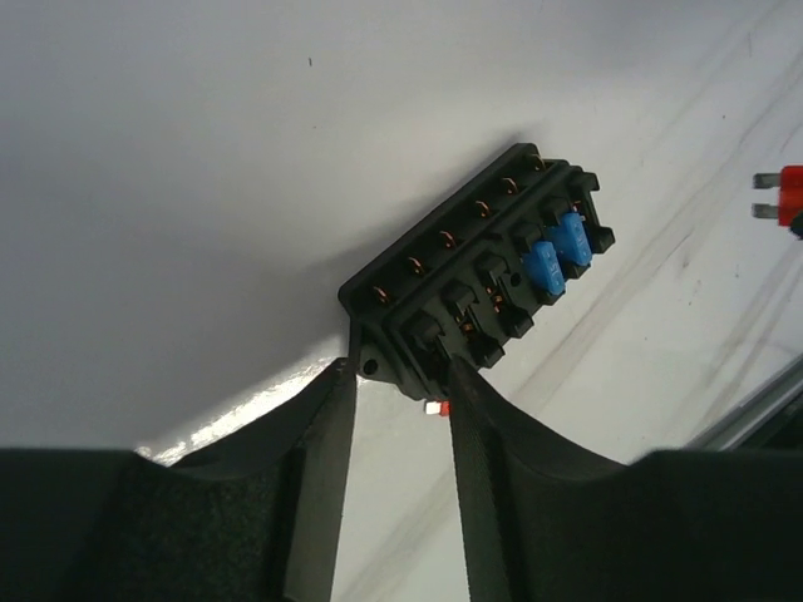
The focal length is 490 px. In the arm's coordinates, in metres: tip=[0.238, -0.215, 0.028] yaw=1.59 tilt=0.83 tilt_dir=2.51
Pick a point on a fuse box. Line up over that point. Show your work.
Fuse box: at (483, 282)
Going straight down, the gripper lands at: (362, 351)
Error right in the image ≈ 0.034 m
Error up in the image ≈ 0.021 m
Image right, in the arm's axes = (cos(yaw), sin(yaw)) = (cos(1.59), sin(1.59)) = (-0.019, 1.000)
Image up, in the arm's axes = (-sin(yaw), cos(yaw)) = (-1.000, -0.019)
Move = error right × image right + error up × image up = 0.034 × (-0.019, 1.000) + 0.021 × (-1.000, -0.019) = (-0.022, 0.034) m
New position = tip + move = (0.238, -0.215) + (-0.022, 0.034) = (0.216, -0.181) m
Distance to move = √((-0.022)² + 0.034²) = 0.040 m
Lined up to begin with (within 0.02 m)? 0.040 ≥ 0.02, so no
